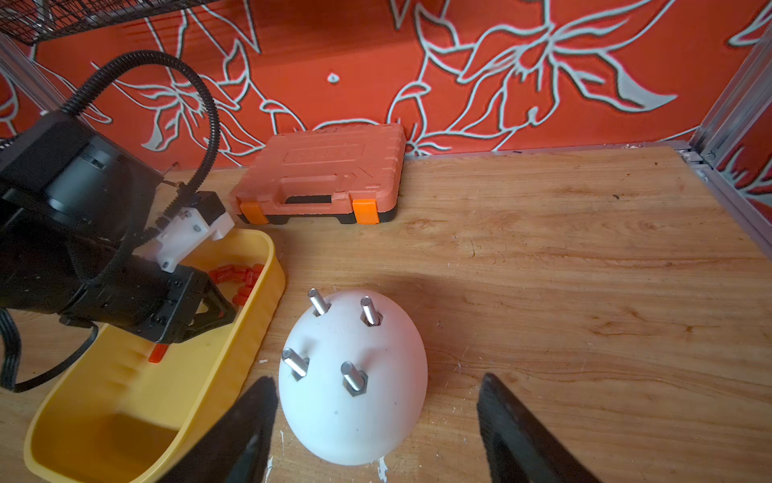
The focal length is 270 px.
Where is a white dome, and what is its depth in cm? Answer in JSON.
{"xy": [334, 417], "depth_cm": 16.4}
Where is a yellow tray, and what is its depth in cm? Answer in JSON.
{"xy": [234, 355], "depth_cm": 26.9}
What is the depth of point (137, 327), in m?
0.246
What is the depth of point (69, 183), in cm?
18.1
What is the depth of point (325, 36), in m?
0.432
